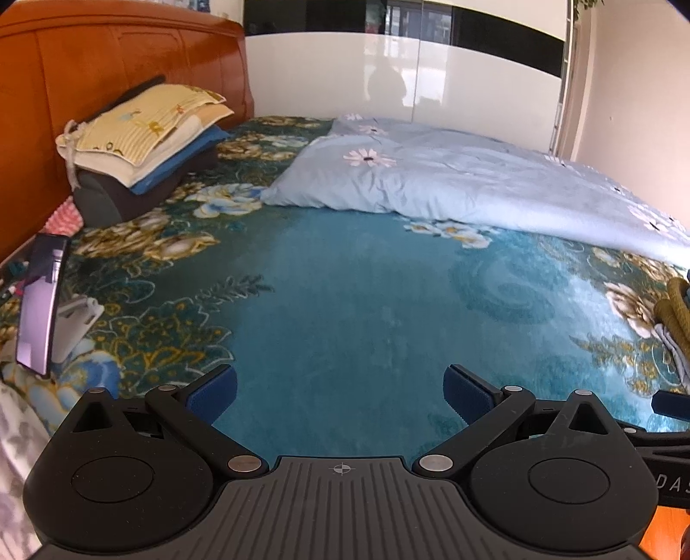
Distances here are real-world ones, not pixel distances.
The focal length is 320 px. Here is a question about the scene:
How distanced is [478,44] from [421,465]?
2188 millimetres

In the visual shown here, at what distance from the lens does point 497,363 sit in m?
0.320

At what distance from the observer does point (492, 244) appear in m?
0.550

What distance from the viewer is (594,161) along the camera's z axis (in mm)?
2389

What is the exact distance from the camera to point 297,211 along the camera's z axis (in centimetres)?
61.0

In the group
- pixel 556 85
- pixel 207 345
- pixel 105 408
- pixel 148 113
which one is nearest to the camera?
pixel 105 408

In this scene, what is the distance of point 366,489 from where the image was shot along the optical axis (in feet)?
0.176

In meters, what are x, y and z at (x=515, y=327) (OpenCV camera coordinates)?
(0.221, 0.041, 0.367)

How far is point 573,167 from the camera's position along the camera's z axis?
47.42 inches

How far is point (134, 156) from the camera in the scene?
1.565 ft

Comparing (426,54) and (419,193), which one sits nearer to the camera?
(419,193)

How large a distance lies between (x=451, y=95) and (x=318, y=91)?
31.89 inches

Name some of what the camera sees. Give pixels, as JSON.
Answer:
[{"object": "purple phone", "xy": [37, 301]}]

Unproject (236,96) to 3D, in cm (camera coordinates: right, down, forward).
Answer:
(-51.7, -96.9, 130.0)

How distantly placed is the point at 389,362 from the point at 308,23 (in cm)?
202.1

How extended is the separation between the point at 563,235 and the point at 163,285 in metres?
0.773

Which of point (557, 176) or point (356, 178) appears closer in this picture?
point (356, 178)

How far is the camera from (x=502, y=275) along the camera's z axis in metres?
0.465
